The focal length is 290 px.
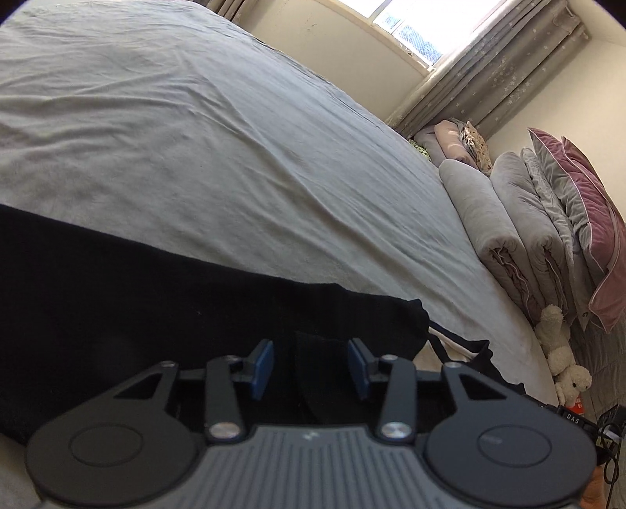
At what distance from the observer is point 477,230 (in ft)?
2.355

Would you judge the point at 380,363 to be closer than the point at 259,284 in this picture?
Yes

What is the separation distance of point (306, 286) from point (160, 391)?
15.0cm

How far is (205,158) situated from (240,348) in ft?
0.599

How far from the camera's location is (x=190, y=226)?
18.9 centimetres

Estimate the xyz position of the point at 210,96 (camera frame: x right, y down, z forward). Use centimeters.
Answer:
(-13.5, -24.1, 32.2)

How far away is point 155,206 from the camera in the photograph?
17.9 centimetres

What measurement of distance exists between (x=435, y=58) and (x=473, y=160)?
104.5cm

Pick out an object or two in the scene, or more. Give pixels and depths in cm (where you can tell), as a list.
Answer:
- pink pillow (587, 211)
- white plush toy (563, 360)
- grey bed sheet (204, 148): 25.1 cm

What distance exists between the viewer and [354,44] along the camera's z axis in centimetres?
165.8

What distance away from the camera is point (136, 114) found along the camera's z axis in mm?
215

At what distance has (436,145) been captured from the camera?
1725 millimetres

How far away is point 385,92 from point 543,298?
1.919m

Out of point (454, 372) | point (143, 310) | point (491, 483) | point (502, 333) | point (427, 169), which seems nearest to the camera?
point (491, 483)

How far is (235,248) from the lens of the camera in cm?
20.3

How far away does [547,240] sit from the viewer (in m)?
0.578

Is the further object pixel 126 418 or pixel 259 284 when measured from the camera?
pixel 259 284

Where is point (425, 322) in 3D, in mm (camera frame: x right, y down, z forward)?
(115, 45, 276)
